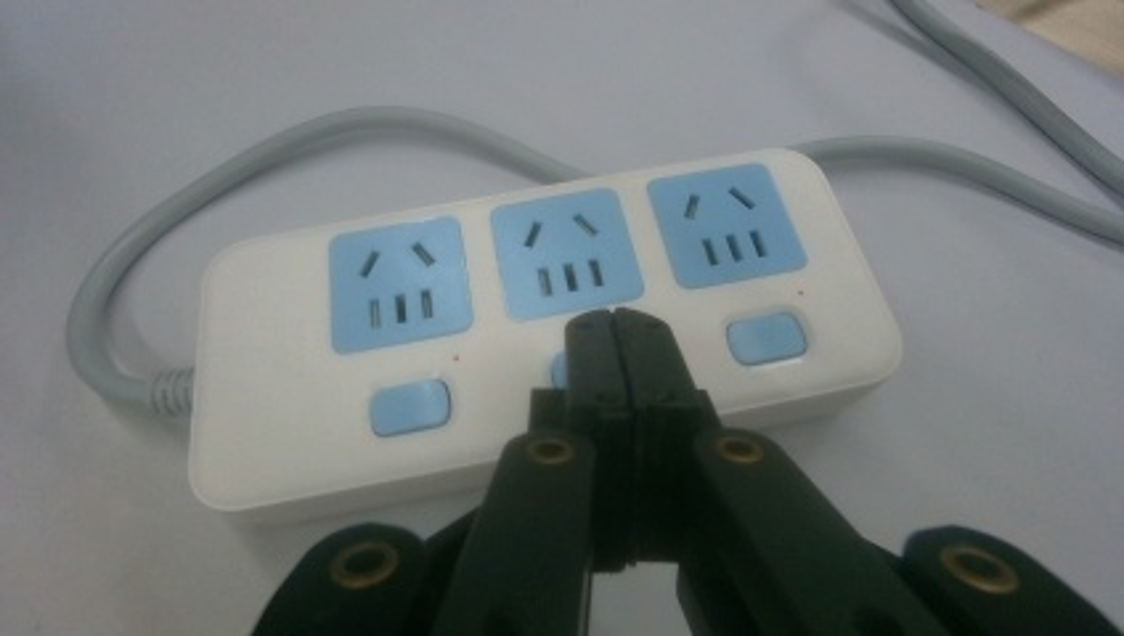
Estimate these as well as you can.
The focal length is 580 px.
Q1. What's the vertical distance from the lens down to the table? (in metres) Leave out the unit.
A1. 0.154

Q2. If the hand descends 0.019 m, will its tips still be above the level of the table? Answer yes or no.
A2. yes

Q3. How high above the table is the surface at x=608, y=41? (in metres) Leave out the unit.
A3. 0.000

